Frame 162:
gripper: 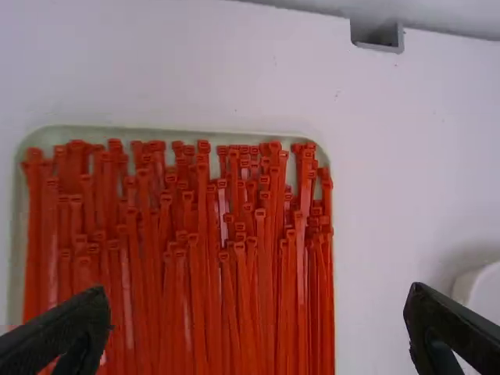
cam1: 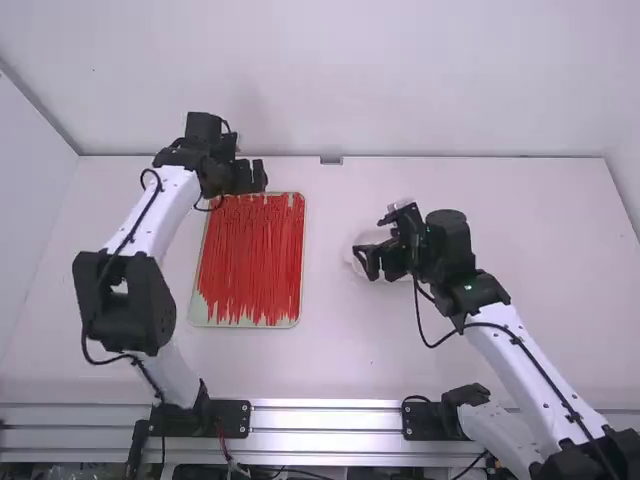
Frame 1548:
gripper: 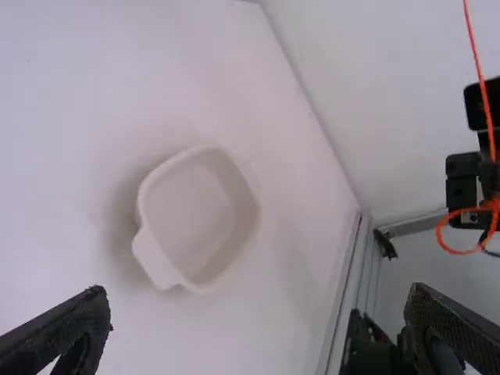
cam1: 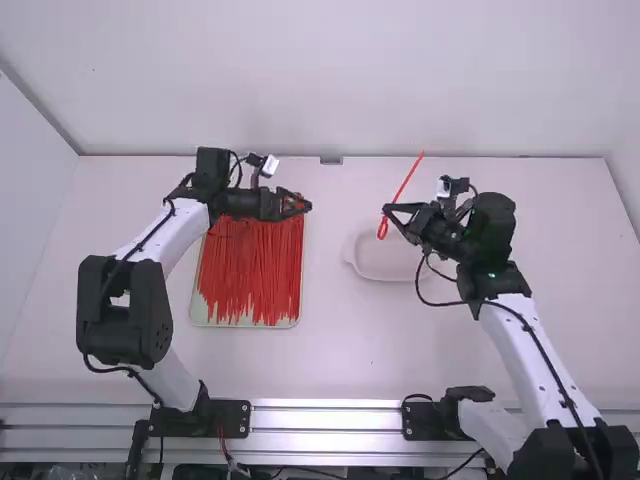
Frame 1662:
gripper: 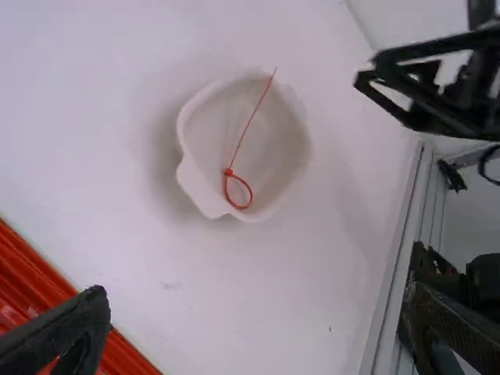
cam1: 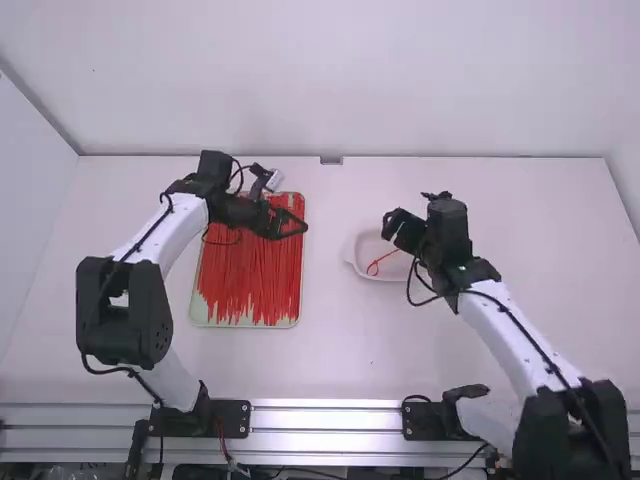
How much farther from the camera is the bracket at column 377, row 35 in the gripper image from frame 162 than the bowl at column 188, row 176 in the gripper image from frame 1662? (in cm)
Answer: 8.9 cm
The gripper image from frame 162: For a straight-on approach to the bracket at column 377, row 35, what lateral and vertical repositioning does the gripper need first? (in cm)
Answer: Right 14.1 cm; up 8.0 cm
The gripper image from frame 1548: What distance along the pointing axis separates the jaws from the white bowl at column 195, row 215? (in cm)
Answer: About 26.5 cm
